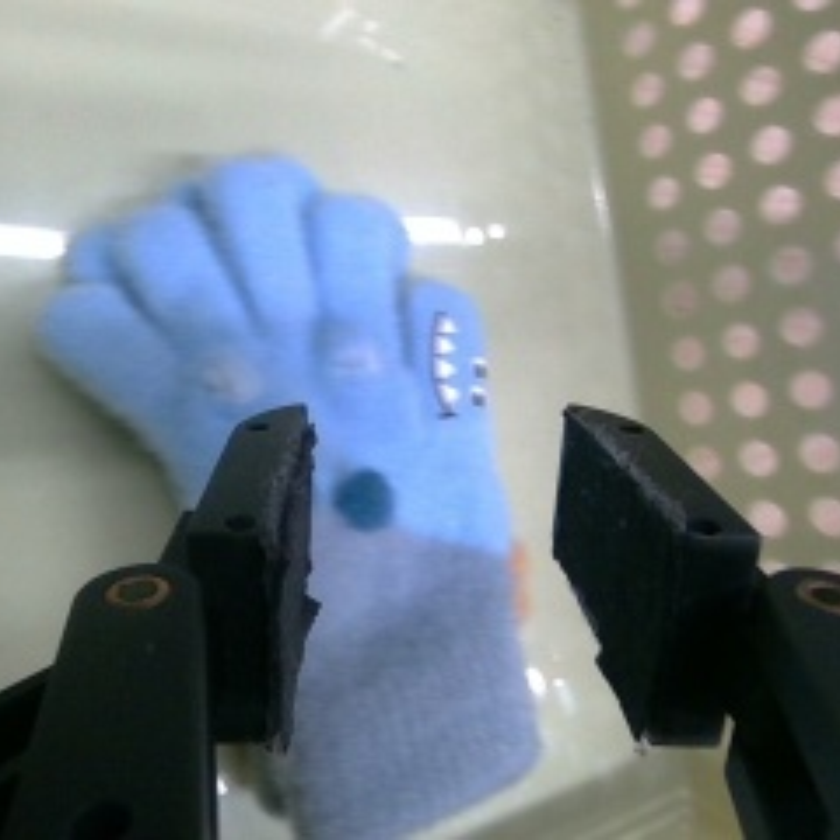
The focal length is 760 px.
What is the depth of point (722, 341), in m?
0.20
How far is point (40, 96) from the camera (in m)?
0.15
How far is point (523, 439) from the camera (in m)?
0.20
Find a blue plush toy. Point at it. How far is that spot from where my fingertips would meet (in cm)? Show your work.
Where the fingertips would meet: at (436, 470), depth ≈ 11.4 cm
Blue plush toy: at (239, 306), depth ≈ 15.0 cm
Ahead = object depth − fingertip depth = 15.0 − 11.4 = 3.6 cm
Right of the fingertips ≈ -3.5 cm
Down from the fingertips ≈ -3.0 cm
Straight-line distance = √(ahead² + right² + down²) = √(3.6² + (-3.5)² + (-3.0)²) = 5.8 cm
